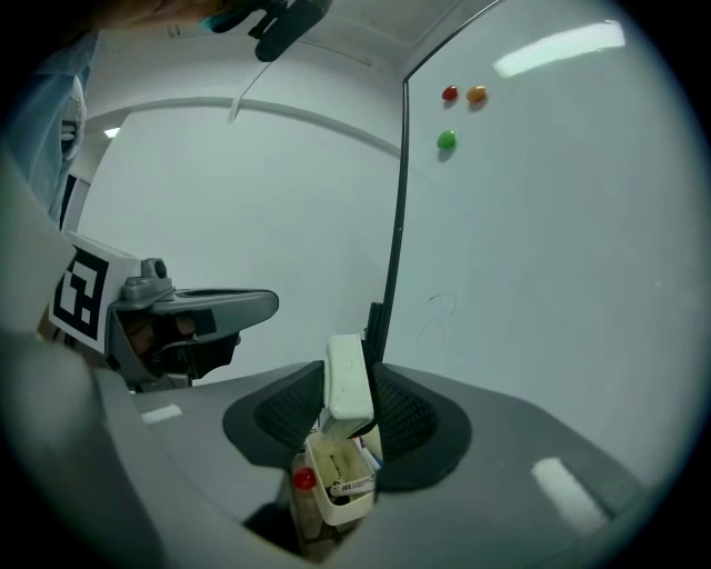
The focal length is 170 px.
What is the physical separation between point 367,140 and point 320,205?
573 millimetres

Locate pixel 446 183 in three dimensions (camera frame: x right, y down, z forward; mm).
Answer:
(105, -115, 164)

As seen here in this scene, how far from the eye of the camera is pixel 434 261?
0.17 meters

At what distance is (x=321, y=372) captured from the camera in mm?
103

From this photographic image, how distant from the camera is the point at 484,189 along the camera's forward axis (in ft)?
0.40

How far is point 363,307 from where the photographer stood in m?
0.89

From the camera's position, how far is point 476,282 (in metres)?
0.13

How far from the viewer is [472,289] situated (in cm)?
12.9

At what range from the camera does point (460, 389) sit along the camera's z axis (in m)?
0.06

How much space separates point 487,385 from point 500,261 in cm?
9.9

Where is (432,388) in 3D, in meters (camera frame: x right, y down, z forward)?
(0.036, 0.049, 0.067)

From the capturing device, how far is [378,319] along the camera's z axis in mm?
244

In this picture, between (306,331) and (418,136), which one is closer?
(418,136)

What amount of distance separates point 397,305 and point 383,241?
755 mm

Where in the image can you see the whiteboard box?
(333, 506)

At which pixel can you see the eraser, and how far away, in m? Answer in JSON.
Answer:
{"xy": [346, 373], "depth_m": 0.100}

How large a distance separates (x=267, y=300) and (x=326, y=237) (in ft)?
2.32

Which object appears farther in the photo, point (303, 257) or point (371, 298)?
point (371, 298)

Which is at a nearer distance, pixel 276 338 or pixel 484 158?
pixel 484 158
